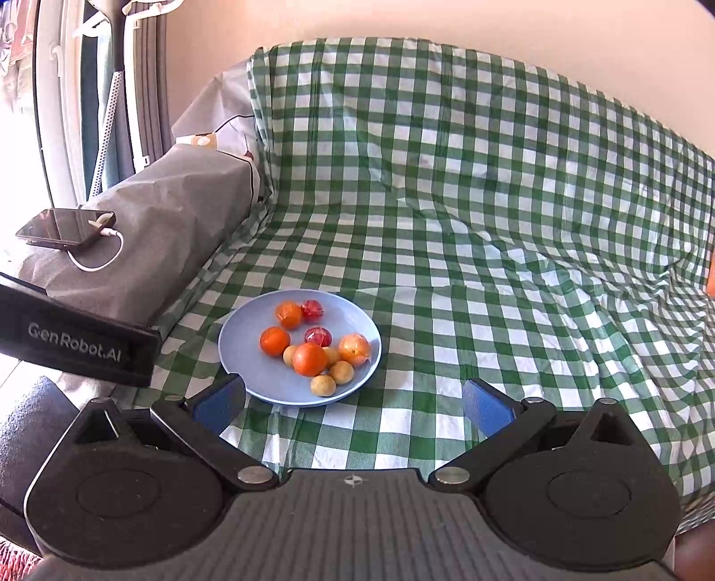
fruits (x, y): (313,347)
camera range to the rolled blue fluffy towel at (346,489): no rolled blue fluffy towel in this image
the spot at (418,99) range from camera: 637 mm
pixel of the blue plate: (250,358)
